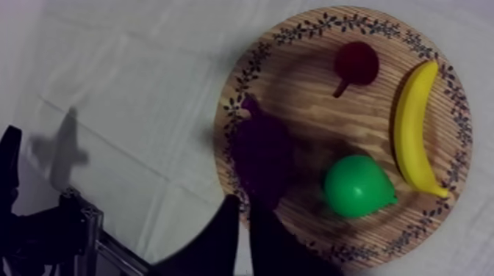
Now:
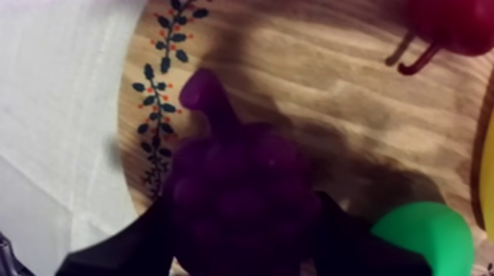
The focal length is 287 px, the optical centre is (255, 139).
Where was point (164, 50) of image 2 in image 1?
[239, 92]
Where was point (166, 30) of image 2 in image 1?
[240, 83]
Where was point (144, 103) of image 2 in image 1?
[228, 115]
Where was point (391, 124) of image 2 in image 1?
[339, 123]
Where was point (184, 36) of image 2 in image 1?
[248, 86]
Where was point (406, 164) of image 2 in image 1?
[350, 143]
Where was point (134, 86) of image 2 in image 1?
[224, 107]
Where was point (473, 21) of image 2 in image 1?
[359, 71]
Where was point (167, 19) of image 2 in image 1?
[240, 79]
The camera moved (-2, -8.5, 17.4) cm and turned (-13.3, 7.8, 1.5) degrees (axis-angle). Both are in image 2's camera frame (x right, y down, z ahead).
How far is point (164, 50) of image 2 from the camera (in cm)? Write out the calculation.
Same point in image 1: (239, 92)
Lens distortion: too large to triangulate
Depth ≈ 13.4 cm
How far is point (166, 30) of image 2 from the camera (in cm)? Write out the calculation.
Same point in image 1: (240, 83)
Lens distortion: too large to triangulate
Depth ≈ 13.1 cm
